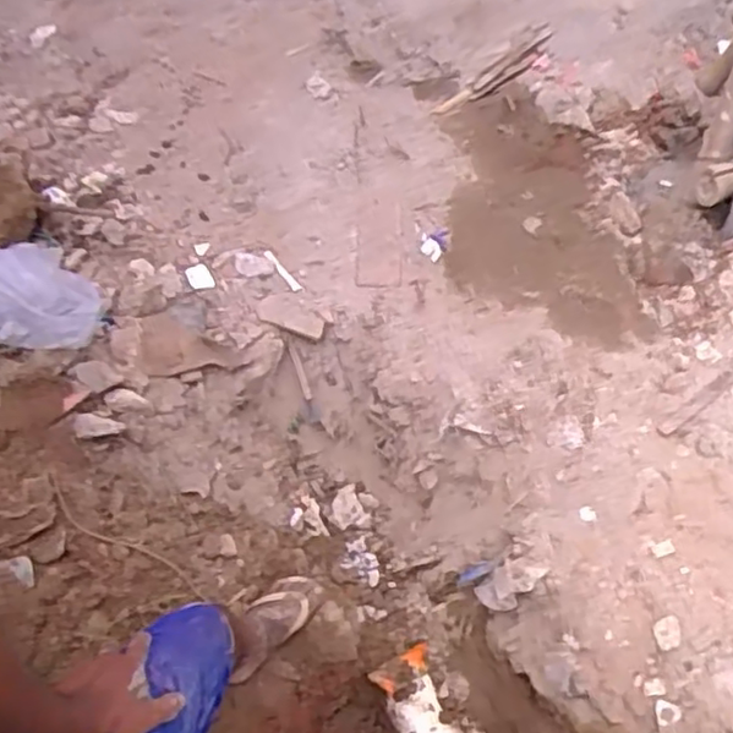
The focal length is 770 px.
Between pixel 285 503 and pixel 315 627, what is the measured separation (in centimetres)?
24.7

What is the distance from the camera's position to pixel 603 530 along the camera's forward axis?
1.333 metres

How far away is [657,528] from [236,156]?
113.4cm

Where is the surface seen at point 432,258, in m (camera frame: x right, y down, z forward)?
(0.135, -0.219, 1.581)

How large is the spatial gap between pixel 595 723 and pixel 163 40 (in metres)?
1.651

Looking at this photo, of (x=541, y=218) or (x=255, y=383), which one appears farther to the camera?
(x=541, y=218)

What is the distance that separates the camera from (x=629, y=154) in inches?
70.27

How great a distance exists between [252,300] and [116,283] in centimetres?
25.3

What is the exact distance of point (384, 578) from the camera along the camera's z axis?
1.512 m

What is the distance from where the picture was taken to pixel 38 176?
1.528 m

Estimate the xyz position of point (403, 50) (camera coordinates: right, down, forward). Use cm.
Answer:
(9.0, -76.8, 190.5)

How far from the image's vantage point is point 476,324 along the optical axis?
1533 mm

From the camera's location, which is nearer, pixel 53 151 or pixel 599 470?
pixel 599 470

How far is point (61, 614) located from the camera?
3.760 feet

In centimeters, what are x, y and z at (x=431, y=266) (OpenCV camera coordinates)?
(13.2, -20.4, 157.5)

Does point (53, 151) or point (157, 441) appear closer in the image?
point (157, 441)

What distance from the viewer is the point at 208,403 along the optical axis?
1.404m

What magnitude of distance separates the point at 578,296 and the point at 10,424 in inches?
42.01

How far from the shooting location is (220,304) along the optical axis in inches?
58.53

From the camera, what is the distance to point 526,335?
151.3 centimetres

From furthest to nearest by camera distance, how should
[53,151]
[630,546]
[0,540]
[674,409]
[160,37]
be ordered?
1. [160,37]
2. [53,151]
3. [674,409]
4. [630,546]
5. [0,540]

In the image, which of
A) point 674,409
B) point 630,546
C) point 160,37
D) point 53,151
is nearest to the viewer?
point 630,546

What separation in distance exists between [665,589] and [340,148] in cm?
112.3
